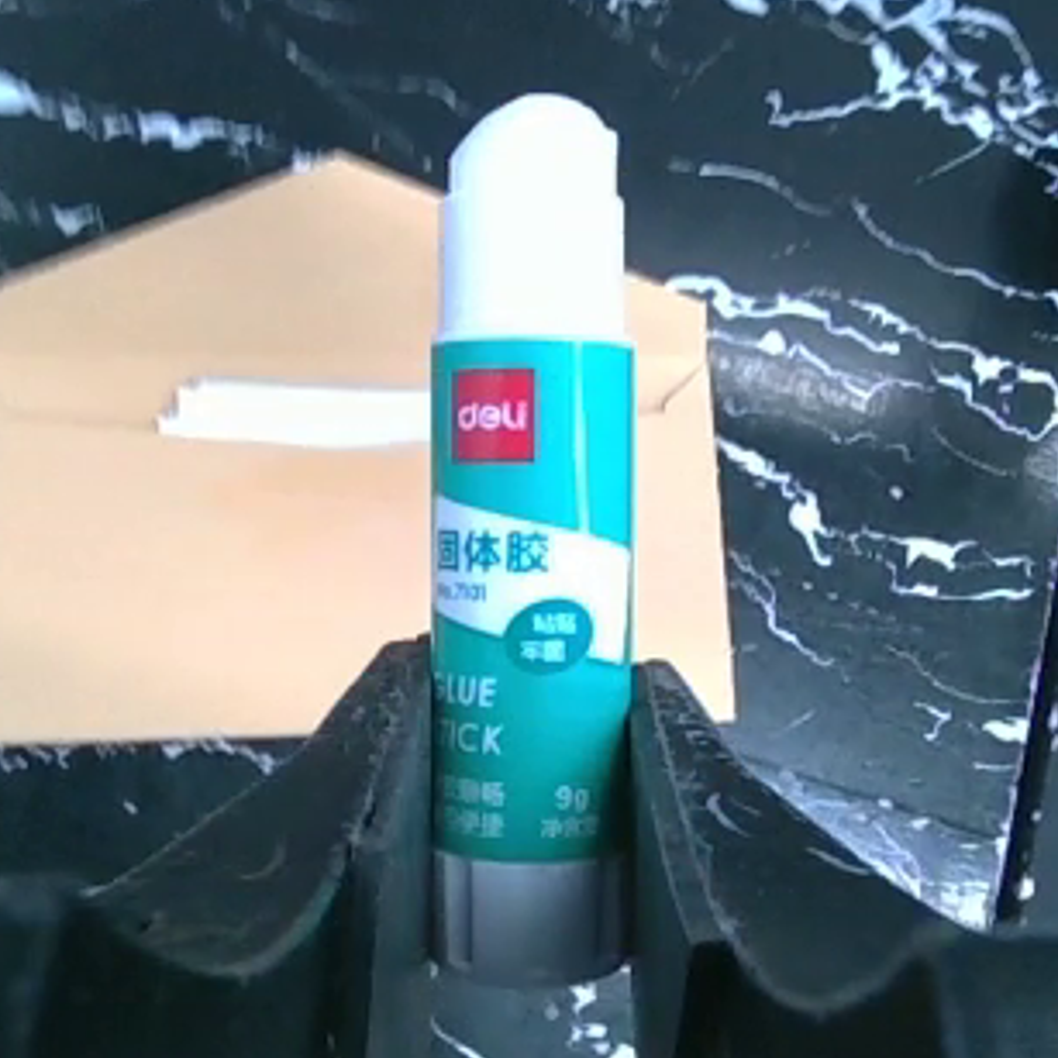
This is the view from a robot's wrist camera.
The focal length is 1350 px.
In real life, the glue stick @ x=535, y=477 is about 8.1 cm long.
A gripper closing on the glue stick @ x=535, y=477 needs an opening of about 1.9 cm.
